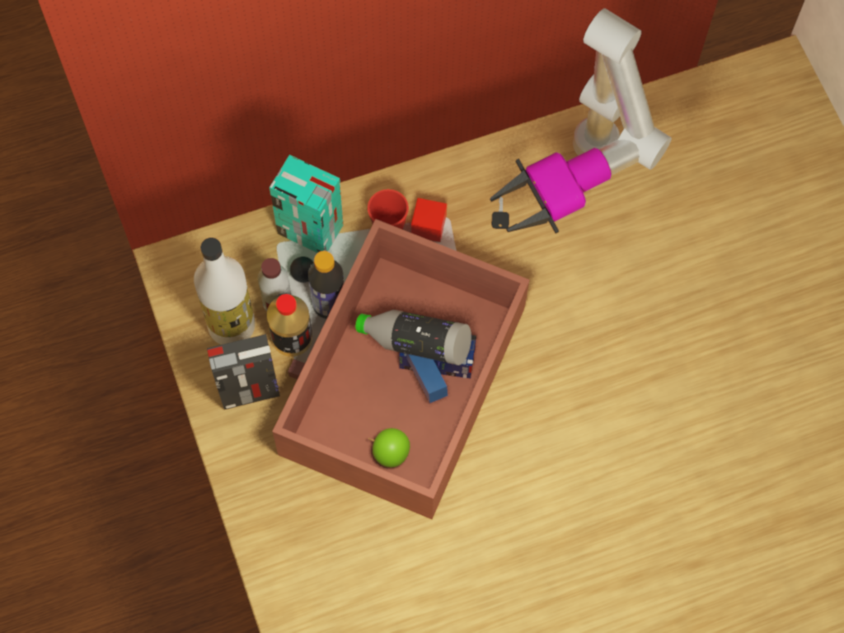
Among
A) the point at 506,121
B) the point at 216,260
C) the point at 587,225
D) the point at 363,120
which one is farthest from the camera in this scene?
the point at 506,121

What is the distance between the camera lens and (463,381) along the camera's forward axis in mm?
2614

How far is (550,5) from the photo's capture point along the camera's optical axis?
299.5cm

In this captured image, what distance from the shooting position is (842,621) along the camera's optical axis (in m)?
2.48

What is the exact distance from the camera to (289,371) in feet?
8.52

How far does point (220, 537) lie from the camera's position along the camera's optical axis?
3246mm

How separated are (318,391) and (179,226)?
0.78 metres

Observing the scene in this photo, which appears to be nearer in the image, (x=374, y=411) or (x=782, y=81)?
(x=374, y=411)

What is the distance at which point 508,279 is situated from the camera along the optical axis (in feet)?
8.39

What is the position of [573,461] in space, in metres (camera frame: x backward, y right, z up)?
(-2.569, 0.235, -0.225)

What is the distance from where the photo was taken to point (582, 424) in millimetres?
2592

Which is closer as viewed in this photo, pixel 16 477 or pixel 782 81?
pixel 782 81

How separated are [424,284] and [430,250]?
109 millimetres

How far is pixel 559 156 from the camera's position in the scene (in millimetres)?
2474

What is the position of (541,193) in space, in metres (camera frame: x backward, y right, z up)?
(-2.462, 0.179, 0.184)

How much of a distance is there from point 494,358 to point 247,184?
34.92 inches

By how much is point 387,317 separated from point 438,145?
0.91m
